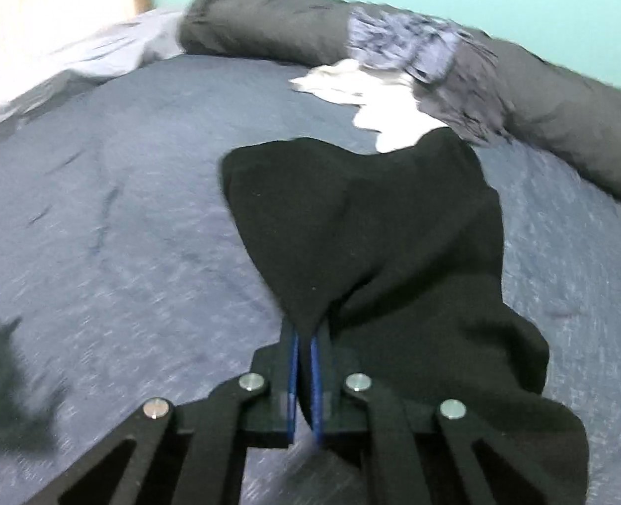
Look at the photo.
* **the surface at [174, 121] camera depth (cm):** 45.5
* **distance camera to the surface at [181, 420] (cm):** 6.5
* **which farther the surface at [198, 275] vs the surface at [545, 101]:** surface at [545, 101]
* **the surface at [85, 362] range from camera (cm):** 19.1
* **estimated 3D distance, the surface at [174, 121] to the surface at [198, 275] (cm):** 34.5
